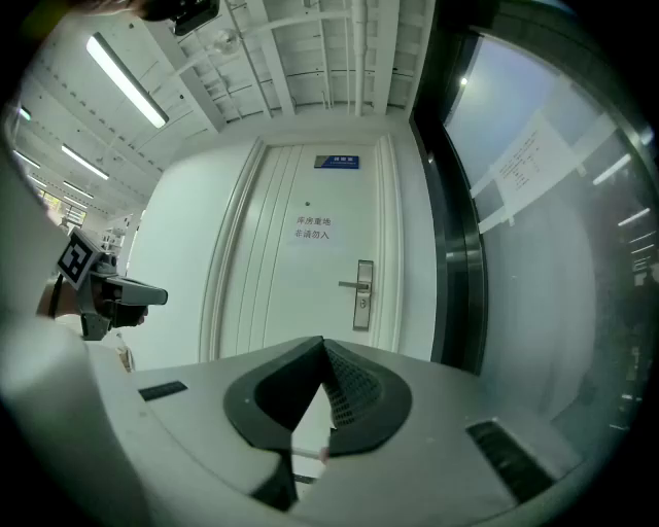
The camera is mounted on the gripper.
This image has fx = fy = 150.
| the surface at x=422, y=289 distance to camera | 66.1 cm |
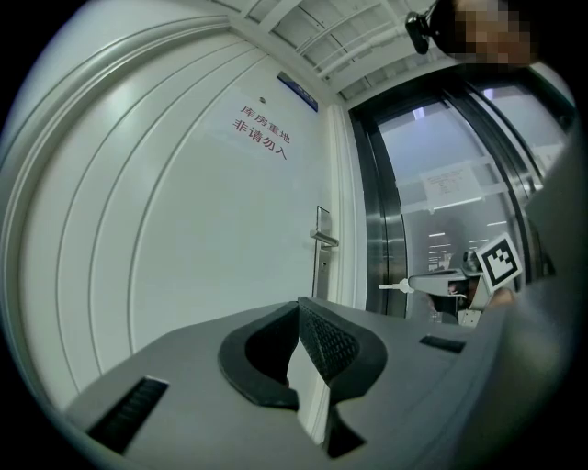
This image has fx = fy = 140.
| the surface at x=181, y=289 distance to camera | 19.3 cm |
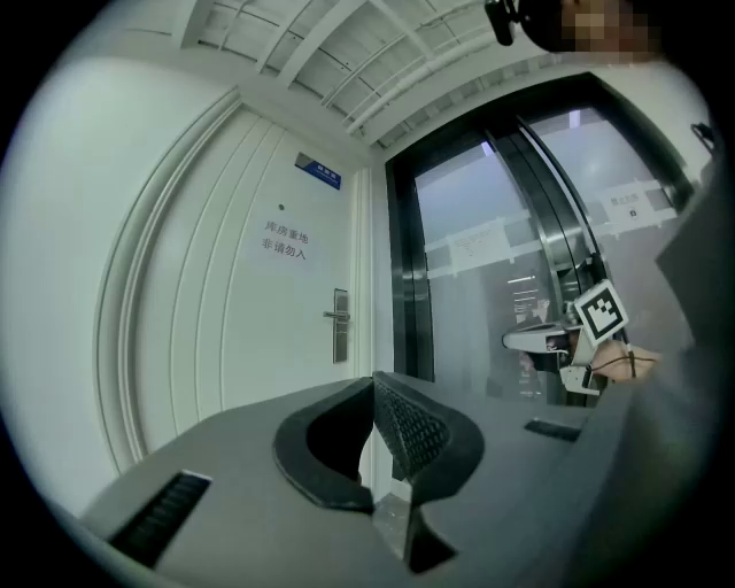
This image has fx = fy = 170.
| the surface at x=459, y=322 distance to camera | 86.4 cm |
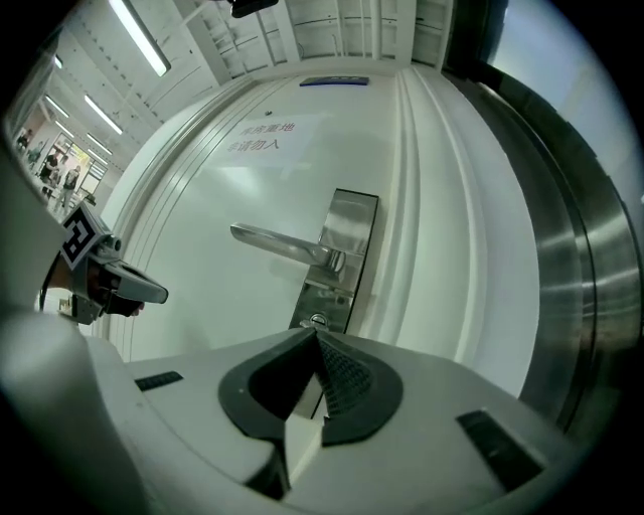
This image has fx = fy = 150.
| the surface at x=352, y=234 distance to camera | 20.3 cm |
